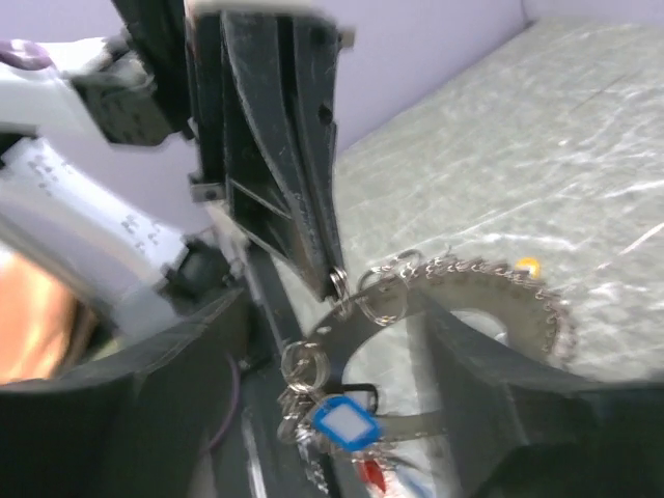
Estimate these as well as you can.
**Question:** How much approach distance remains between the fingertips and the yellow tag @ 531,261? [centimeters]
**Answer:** 19

